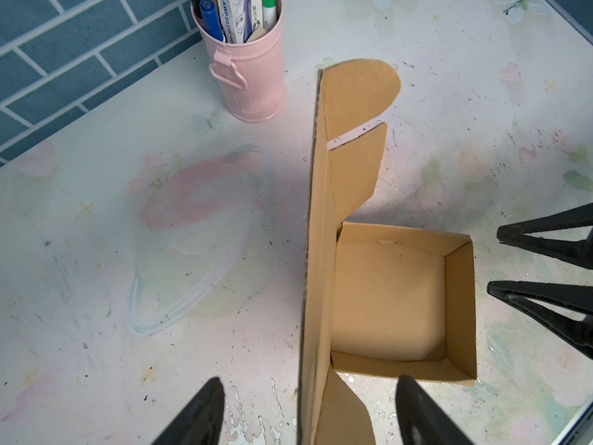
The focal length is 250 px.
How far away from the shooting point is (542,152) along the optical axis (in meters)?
0.376

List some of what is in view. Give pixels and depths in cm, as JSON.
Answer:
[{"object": "shallow square tray", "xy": [389, 293], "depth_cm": 31.9}]

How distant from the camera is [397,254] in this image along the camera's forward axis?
333 mm

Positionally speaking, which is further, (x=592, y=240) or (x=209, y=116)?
(x=209, y=116)

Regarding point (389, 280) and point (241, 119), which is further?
point (241, 119)

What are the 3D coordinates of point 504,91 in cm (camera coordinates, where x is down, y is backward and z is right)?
(-19.5, -40.3, 33.6)

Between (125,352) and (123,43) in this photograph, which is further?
(123,43)

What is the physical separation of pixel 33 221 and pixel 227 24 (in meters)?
0.345

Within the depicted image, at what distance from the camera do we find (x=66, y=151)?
37.6cm

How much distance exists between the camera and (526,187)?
361mm

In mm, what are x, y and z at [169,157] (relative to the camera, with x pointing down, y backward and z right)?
(-84, -373, -179)

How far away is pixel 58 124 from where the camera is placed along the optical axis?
15.44 inches

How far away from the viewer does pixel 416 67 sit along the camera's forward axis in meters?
0.413

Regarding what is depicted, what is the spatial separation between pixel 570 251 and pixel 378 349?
0.209 metres

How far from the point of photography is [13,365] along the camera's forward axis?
30.6 cm

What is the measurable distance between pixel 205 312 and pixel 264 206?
15.0 cm

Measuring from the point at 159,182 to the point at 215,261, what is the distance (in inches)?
5.24

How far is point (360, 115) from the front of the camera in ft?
0.437
